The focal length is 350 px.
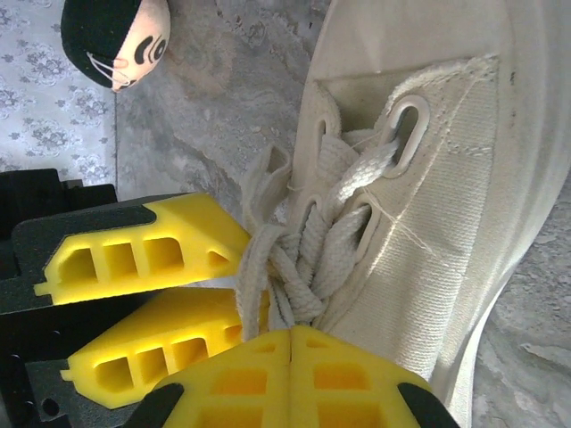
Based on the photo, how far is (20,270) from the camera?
0.322 feet

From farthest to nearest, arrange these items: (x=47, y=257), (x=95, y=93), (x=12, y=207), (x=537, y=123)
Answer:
(x=95, y=93) > (x=12, y=207) > (x=47, y=257) > (x=537, y=123)

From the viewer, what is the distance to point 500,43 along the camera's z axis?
0.079 meters

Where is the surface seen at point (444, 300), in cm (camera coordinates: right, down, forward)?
(4.2, 2.3, 9.2)

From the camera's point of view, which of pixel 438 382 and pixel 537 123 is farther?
pixel 438 382

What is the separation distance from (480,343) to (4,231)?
0.184 metres

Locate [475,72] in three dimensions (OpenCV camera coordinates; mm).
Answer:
(45, -34, 83)

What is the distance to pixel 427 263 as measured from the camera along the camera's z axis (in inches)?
3.63

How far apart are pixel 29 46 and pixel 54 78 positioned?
51mm

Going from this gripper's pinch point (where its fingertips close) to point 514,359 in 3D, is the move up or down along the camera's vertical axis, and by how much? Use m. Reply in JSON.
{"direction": "down", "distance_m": 0.018}

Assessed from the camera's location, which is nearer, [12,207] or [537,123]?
[537,123]

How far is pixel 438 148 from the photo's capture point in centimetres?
9.0

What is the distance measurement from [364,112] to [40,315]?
0.128 m

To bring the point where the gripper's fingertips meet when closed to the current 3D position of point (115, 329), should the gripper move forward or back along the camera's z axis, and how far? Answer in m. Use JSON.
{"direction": "forward", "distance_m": 0.025}

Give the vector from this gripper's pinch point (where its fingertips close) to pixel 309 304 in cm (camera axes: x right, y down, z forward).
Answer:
(0.6, -0.8, 1.4)

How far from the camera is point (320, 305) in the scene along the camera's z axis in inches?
4.29

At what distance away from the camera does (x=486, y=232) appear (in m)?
0.088

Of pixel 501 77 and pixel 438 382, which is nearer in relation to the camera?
pixel 501 77

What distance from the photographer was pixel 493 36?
0.261 ft

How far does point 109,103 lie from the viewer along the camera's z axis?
62.5cm

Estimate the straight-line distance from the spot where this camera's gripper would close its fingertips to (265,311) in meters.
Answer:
0.016

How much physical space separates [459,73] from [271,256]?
7.1 centimetres

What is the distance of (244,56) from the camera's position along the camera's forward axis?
0.844 feet

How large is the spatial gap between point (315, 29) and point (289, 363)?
0.186m

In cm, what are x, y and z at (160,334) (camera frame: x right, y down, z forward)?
(-3.9, 3.7, 10.7)

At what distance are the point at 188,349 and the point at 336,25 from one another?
119 mm

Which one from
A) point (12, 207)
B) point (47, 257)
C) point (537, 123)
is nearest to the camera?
point (537, 123)
